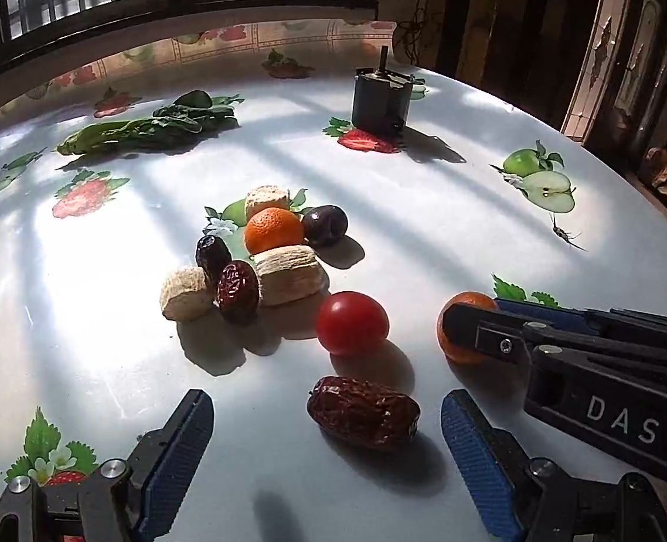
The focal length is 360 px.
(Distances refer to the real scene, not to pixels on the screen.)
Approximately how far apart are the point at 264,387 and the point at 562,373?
0.119 meters

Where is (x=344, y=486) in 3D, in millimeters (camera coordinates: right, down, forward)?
(4, 83, 122)

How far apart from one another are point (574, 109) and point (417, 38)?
64.46 inches

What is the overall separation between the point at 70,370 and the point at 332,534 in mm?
146

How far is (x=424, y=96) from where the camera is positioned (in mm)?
436

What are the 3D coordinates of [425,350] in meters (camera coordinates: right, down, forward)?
(0.045, 0.039, 0.169)

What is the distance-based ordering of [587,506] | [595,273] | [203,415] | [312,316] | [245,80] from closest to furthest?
1. [587,506]
2. [203,415]
3. [312,316]
4. [595,273]
5. [245,80]

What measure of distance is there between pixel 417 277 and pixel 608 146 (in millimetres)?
3556

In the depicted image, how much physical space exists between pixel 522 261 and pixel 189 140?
0.309 meters

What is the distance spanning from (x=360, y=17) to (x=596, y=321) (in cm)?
134.7

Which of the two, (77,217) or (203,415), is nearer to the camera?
(203,415)

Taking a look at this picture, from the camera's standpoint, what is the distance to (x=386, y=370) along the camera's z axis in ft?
0.528

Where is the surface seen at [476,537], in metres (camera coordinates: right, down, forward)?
(0.058, 0.104, 0.106)

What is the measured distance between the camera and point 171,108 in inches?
12.25

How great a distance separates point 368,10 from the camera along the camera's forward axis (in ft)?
3.513

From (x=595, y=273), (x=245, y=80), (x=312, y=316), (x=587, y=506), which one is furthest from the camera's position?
(x=245, y=80)

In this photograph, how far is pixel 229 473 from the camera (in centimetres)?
12.1

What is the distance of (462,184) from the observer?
0.288 m

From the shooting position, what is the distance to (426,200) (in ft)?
0.867

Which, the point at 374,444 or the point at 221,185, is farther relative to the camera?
the point at 221,185

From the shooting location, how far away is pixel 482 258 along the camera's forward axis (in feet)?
0.725

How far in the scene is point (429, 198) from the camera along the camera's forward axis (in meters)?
0.265

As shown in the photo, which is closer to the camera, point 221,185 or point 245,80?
point 221,185
